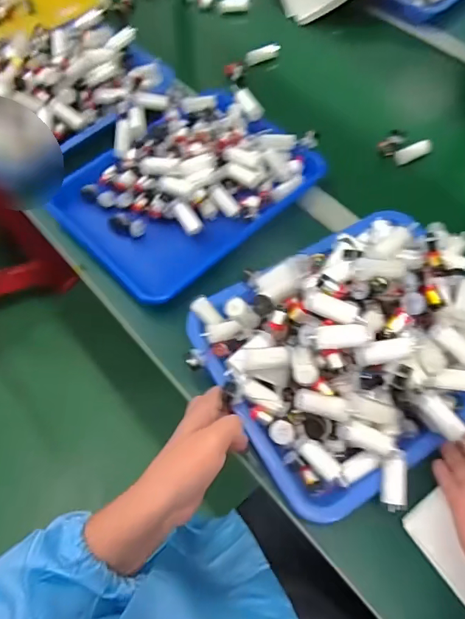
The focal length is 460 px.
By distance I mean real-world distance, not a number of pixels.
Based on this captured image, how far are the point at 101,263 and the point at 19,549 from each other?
332 millimetres

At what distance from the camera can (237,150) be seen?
637 mm

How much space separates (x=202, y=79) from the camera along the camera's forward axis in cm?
162.0

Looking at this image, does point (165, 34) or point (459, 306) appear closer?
point (459, 306)

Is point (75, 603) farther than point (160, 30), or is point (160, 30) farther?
point (160, 30)

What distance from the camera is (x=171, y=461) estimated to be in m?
0.378

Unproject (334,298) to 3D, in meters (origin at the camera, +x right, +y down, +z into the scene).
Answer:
(0.096, -0.010, 0.428)

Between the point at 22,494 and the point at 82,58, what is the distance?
0.855 meters

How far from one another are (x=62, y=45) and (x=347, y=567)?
2.635ft

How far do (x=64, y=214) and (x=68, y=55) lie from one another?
275mm

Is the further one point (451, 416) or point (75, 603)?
point (451, 416)

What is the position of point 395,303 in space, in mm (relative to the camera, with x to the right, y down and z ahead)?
(161, -6, 448)

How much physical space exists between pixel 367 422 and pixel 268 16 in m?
0.860

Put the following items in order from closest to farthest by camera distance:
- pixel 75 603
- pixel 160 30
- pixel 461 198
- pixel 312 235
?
1. pixel 75 603
2. pixel 312 235
3. pixel 461 198
4. pixel 160 30

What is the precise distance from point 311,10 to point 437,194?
43.6cm

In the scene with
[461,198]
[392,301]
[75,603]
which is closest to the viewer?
[75,603]

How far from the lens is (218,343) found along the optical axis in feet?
1.609

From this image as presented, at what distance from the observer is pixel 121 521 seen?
0.363 meters

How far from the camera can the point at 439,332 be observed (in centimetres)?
44.8

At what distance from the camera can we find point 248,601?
36.4 centimetres

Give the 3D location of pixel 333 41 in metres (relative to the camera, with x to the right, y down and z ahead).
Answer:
(0.195, -0.517, 0.877)

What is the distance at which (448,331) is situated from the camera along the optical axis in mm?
445

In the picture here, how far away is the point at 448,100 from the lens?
2.894 ft
